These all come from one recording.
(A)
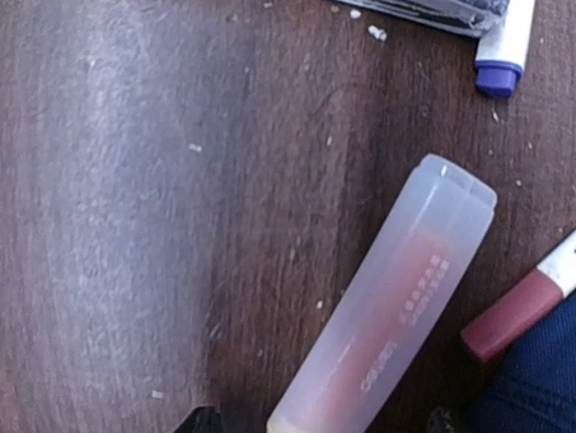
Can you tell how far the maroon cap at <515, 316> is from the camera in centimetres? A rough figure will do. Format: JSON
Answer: {"value_cm": 11}
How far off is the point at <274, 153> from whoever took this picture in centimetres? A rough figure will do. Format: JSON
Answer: {"value_cm": 10}
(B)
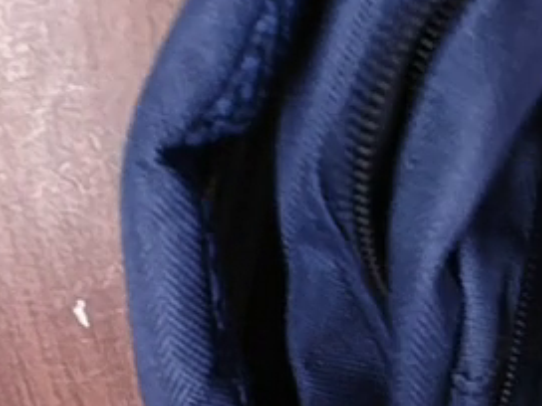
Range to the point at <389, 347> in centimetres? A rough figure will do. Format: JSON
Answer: {"value_cm": 9}
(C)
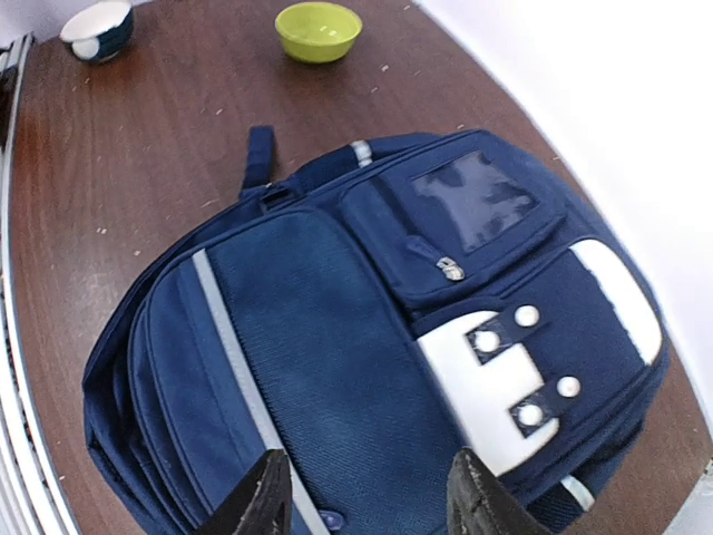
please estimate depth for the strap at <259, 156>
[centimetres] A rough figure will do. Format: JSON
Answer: {"value_cm": 38}
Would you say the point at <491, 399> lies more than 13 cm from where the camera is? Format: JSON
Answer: {"value": true}
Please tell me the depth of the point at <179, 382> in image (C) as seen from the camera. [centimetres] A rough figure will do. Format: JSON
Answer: {"value_cm": 21}
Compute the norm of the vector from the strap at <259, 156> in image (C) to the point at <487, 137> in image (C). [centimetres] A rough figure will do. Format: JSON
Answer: {"value_cm": 23}
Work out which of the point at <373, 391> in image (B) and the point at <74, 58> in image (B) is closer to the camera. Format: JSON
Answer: {"value": "point at <373, 391> in image (B)"}
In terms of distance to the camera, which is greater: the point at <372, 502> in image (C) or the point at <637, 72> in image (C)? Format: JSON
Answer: {"value": "point at <637, 72> in image (C)"}
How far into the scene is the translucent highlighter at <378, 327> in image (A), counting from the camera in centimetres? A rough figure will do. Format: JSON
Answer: {"value_cm": 10}
